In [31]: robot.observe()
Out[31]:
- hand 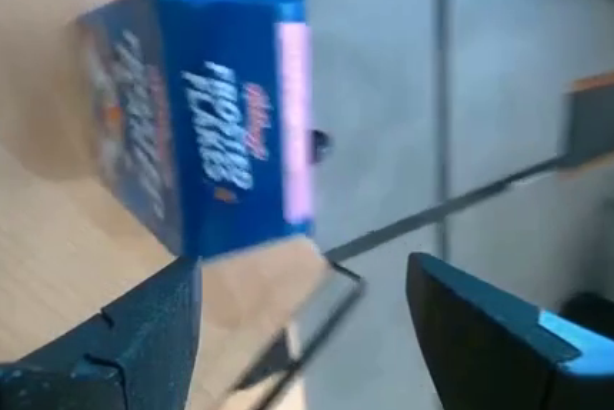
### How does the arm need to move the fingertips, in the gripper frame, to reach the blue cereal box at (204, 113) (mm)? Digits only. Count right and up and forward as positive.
[-27, 33, 25]

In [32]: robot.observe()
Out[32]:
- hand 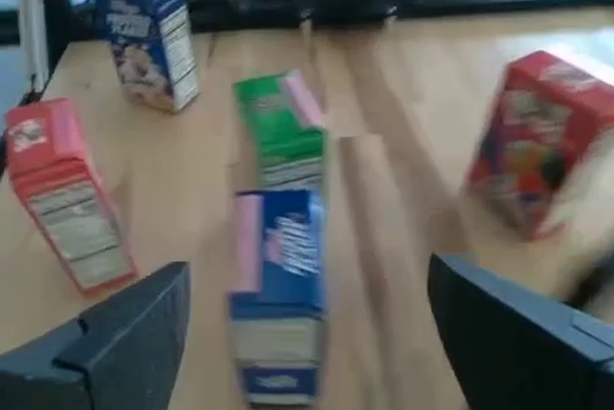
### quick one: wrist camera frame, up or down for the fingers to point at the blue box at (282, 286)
down

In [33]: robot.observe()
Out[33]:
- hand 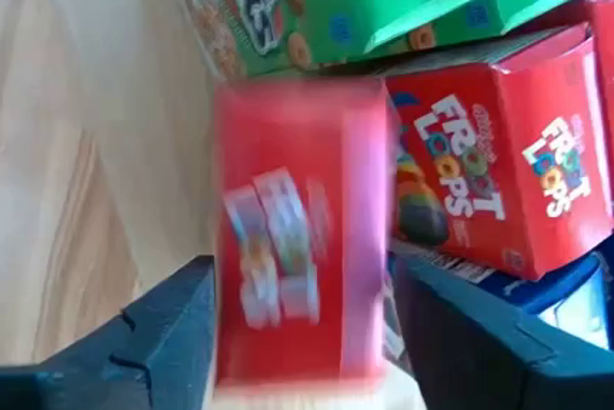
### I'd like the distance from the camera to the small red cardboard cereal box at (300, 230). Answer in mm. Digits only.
99

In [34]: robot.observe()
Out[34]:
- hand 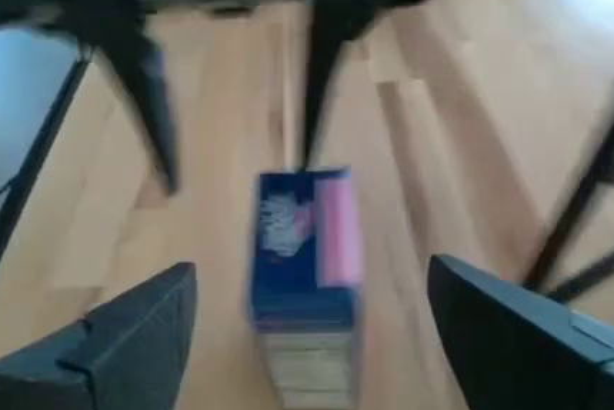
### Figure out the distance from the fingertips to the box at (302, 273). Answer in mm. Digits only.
68

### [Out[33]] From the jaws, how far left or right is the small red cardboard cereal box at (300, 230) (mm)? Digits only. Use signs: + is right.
-4

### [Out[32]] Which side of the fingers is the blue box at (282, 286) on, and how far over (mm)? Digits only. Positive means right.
-5

